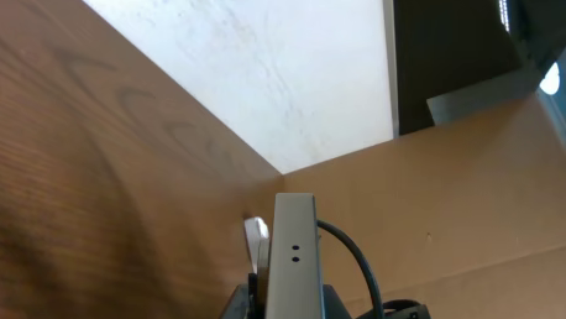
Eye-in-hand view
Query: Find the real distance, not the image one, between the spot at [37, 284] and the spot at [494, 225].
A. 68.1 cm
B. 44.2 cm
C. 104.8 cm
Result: C.
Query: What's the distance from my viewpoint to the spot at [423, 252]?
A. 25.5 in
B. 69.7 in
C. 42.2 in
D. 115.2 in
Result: C.
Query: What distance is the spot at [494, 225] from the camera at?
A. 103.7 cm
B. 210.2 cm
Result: A.
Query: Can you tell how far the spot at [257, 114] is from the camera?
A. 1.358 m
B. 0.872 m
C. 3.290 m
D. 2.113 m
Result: B.
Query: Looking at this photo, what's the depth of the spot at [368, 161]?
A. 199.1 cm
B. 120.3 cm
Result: B.
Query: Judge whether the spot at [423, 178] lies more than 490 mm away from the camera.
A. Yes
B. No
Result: A.
